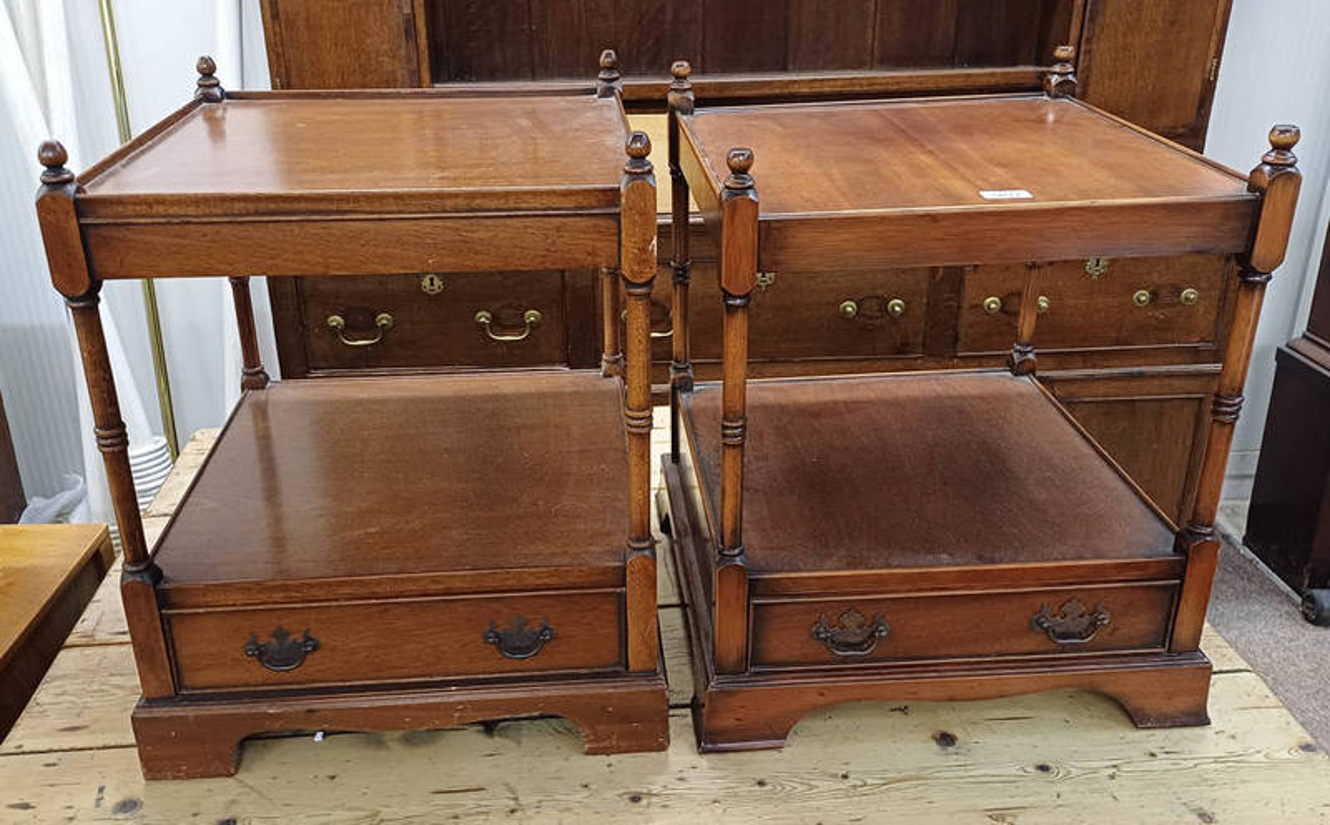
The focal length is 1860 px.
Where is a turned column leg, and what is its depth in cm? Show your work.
Location: (640, 396)
Edges: (635, 132), (640, 671)
Size in the image = sqrt((640 - 635)^2 + (671 - 132)^2) = 539 px
Physical size ≈ 45.6 cm
Distance from the camera = focal length * physical size / size in the image = 1860 * 45.6 / 539 = 157.4 cm
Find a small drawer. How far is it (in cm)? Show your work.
Location: (398, 641)
Edges: (175, 651), (620, 627)
Size in the image = sqrt((620 - 175)^2 + (651 - 627)^2) = 446 px
Physical size ≈ 40.0 cm
Distance from the camera = focal length * physical size / size in the image = 1860 * 40.0 / 446 = 166.8 cm
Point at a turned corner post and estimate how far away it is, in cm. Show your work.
Location: (107, 410)
Edges: (47, 145), (162, 694)
Size in the image = sqrt((162 - 47)^2 + (694 - 145)^2) = 561 px
Physical size ≈ 47.0 cm
Distance from the camera = focal length * physical size / size in the image = 1860 * 47.0 / 561 = 155.8 cm
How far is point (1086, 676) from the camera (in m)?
1.716
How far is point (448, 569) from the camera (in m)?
1.654
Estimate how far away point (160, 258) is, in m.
1.513
